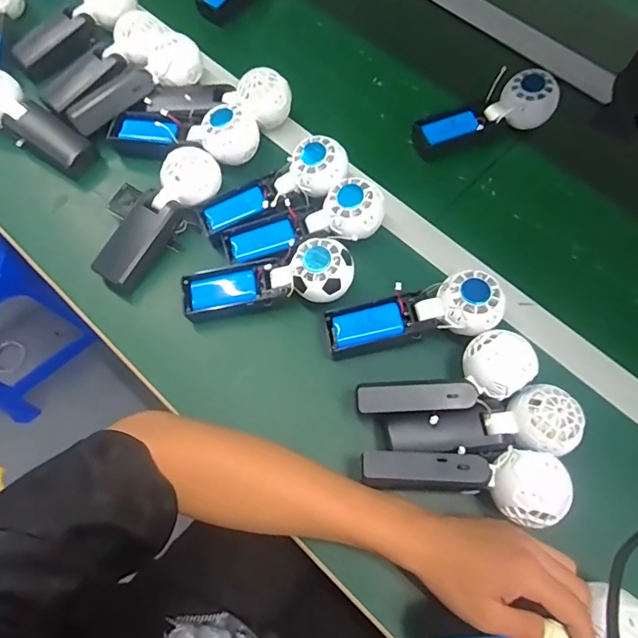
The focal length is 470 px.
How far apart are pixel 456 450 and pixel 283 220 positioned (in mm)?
288

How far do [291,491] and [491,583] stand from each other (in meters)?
0.183

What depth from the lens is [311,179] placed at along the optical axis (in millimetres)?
502

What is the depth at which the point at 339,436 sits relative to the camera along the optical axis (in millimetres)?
471

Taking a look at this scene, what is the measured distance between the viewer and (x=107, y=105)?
552 mm

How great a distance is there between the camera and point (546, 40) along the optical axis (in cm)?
68.1

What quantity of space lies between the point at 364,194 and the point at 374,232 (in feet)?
0.146

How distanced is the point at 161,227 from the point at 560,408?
0.422 metres

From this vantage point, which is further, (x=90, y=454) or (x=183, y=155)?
(x=183, y=155)

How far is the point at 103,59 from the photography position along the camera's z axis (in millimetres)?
573

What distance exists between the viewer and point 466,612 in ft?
1.107

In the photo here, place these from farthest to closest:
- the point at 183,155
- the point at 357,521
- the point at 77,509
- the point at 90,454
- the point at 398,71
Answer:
1. the point at 398,71
2. the point at 183,155
3. the point at 357,521
4. the point at 90,454
5. the point at 77,509

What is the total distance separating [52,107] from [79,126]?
58mm

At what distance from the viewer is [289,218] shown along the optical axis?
0.508 m

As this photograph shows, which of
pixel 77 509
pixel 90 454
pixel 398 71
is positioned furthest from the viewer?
pixel 398 71

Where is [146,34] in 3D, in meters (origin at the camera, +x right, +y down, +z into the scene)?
(-0.208, -0.342, 0.570)

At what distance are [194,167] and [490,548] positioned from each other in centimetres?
44.7

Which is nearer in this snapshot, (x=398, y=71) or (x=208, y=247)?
(x=208, y=247)

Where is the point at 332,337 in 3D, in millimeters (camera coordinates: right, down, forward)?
(13, 19, 468)

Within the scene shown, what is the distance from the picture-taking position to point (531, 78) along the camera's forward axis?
1.802 ft

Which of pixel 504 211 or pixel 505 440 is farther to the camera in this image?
pixel 504 211

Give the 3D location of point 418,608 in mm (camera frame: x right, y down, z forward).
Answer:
(84, 245, 402)

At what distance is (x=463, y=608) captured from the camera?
1.112 feet
